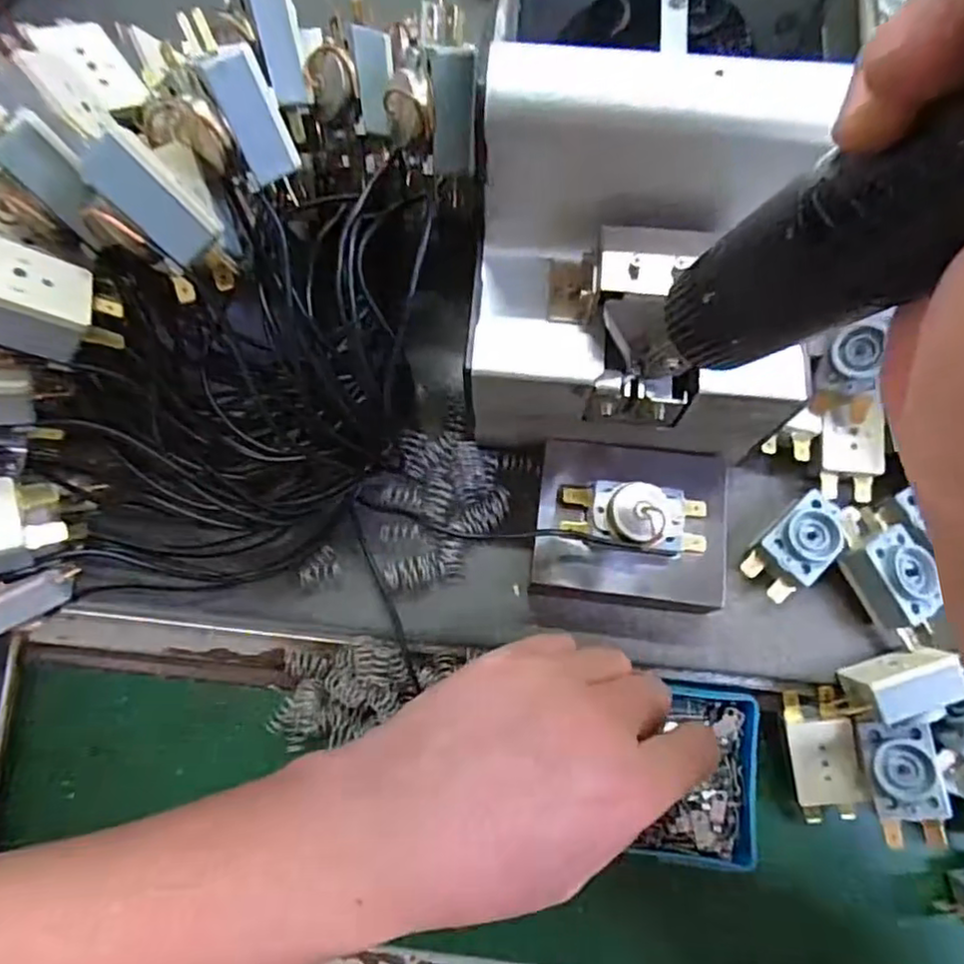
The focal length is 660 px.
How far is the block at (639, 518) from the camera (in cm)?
29.5
